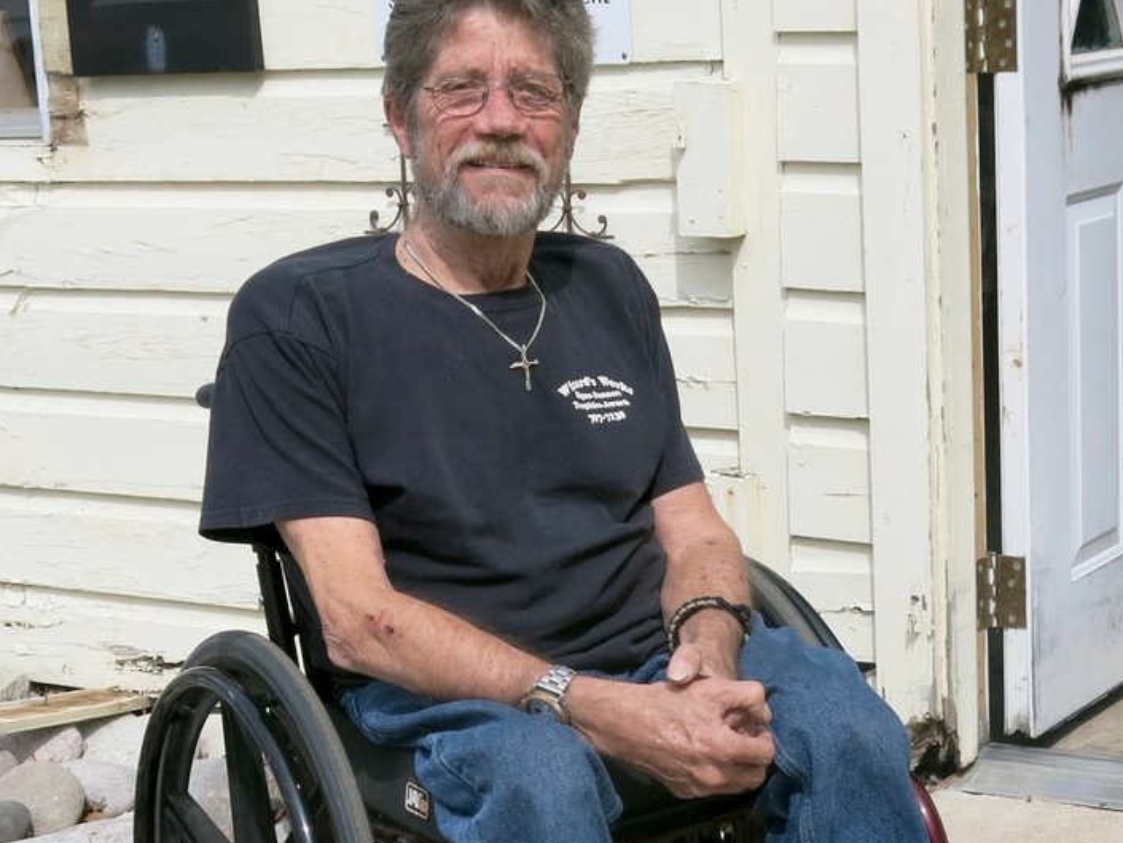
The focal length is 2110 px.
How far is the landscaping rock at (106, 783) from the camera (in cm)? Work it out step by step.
Endpoints: (72, 773), (136, 773)
Real span ≈ 13.7 cm
Span in pixels = 136 - 72 = 64 px
Depth = focal length * real span / span in pixels = 2110 * 13.7 / 64 = 451.7 cm
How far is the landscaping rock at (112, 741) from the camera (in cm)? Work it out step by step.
Endpoints: (86, 738), (140, 751)
Real span ≈ 12.7 cm
Span in pixels = sqrt((140 - 86)^2 + (751 - 738)^2) = 56 px
Depth = focal length * real span / span in pixels = 2110 * 12.7 / 56 = 478.5 cm
